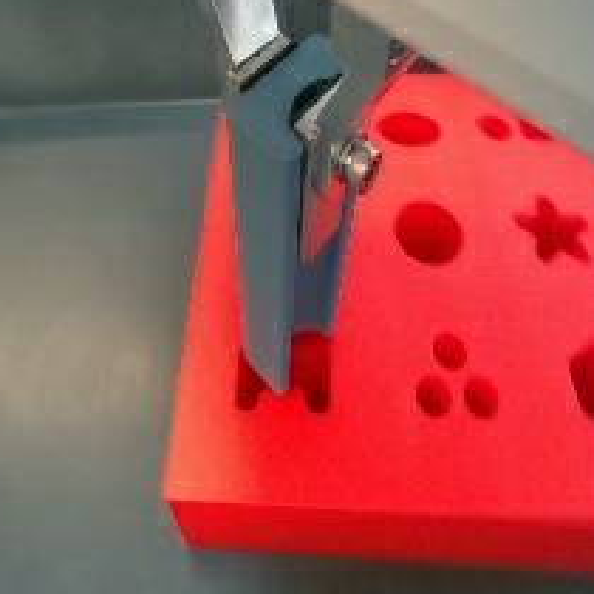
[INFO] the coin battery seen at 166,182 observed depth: not in frame
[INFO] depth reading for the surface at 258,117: 0.12 meters
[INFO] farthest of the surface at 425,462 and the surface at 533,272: the surface at 533,272
